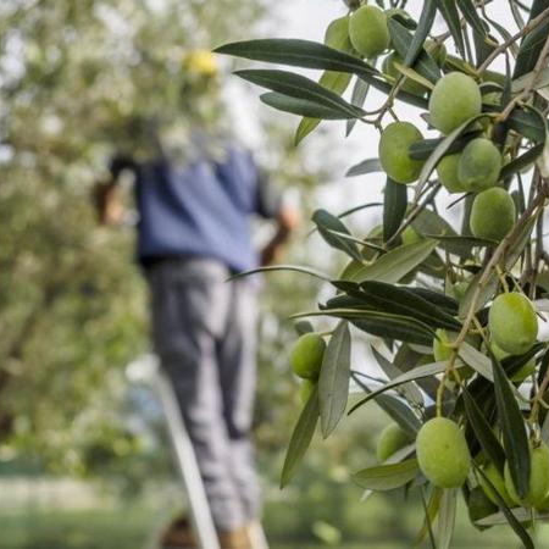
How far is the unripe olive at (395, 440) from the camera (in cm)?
67.3
